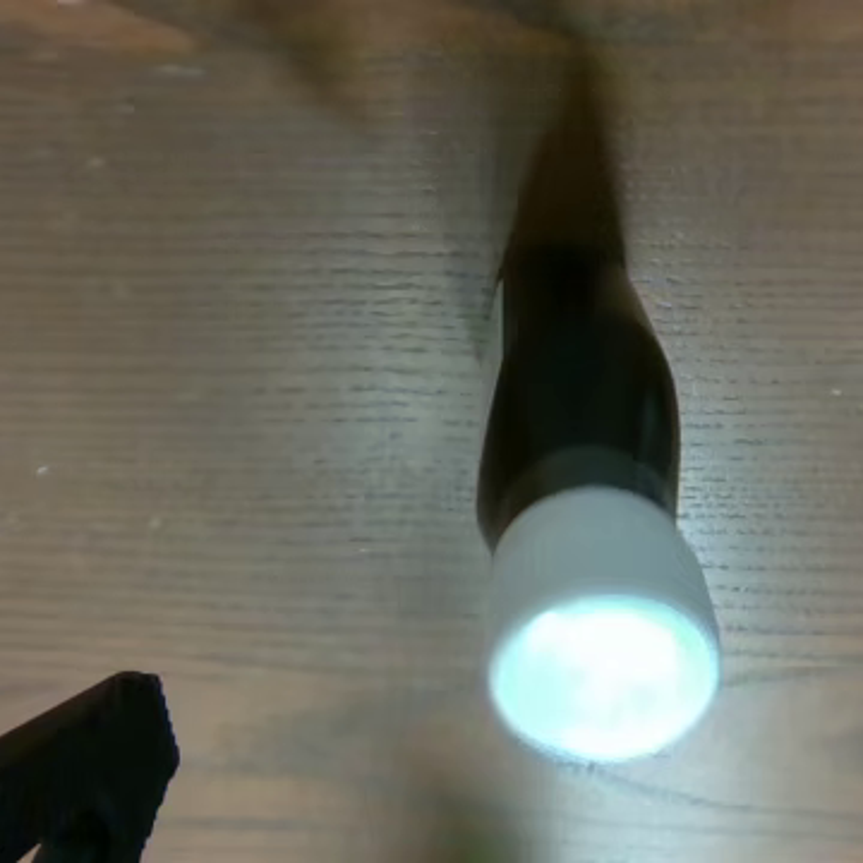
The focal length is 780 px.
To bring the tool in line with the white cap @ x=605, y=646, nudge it right.
